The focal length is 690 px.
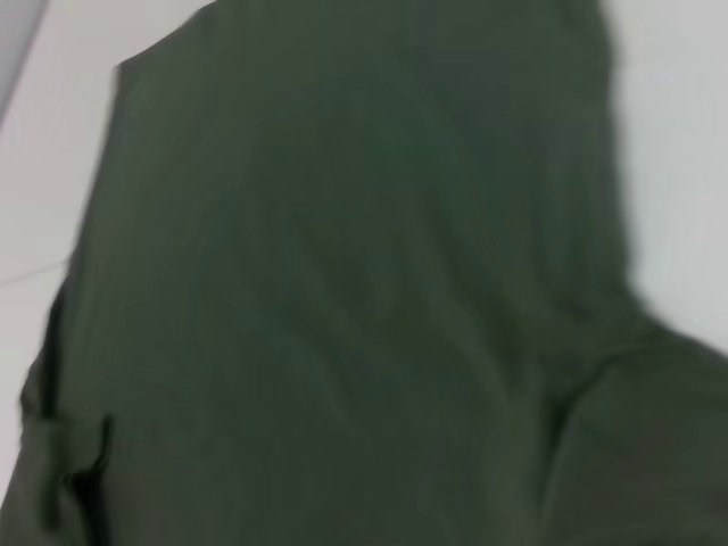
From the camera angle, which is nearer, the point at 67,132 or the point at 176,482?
the point at 176,482

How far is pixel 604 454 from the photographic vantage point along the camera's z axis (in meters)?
0.28

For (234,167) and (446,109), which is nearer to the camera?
(446,109)

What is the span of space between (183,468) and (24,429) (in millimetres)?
191

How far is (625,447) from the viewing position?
27.5cm

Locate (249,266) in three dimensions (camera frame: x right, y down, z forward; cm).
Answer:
(-8.4, -0.6, 47.7)

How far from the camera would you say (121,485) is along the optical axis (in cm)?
46.1

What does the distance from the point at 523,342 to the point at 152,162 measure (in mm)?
431

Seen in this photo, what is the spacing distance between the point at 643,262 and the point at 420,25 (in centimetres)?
25.0

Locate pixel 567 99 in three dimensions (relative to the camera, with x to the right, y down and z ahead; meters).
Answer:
(0.105, -0.094, 0.370)

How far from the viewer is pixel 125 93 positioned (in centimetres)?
72.9

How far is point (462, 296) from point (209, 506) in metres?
0.19

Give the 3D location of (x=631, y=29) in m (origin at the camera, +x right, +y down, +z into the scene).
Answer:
(0.138, -0.130, 0.367)

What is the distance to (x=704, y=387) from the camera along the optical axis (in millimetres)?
272

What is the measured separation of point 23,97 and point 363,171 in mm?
707

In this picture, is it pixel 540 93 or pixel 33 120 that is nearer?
pixel 540 93

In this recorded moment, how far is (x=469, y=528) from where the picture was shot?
30.0 cm

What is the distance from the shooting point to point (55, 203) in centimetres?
73.5

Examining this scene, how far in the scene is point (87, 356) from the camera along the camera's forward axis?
556 mm

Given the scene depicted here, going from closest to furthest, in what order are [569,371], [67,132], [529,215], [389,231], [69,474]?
1. [569,371]
2. [529,215]
3. [389,231]
4. [69,474]
5. [67,132]

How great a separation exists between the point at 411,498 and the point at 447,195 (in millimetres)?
168

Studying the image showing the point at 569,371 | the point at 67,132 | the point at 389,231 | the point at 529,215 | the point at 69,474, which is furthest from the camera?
the point at 67,132

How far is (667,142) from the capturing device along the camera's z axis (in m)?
0.33
